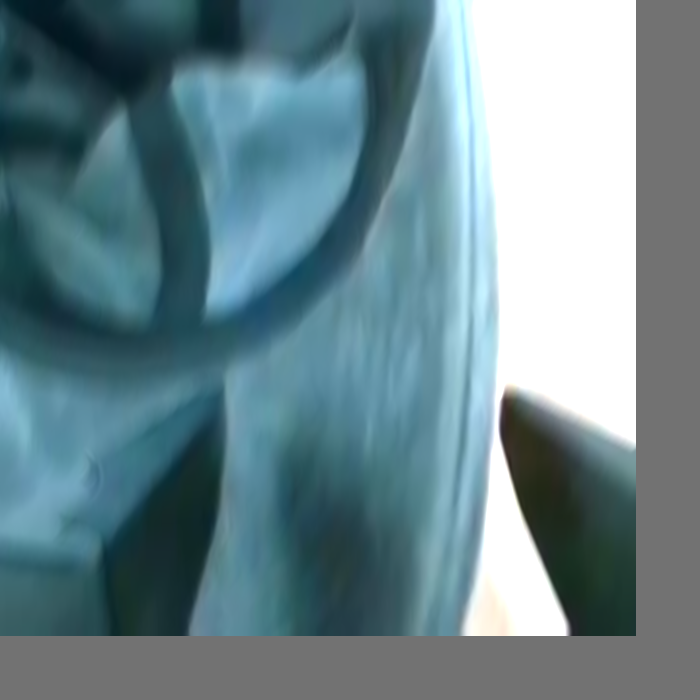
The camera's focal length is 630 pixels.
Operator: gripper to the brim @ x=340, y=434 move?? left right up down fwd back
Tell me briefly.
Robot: 0.4cm to the left, 0.1cm down and 0.8cm back in the hand's frame.
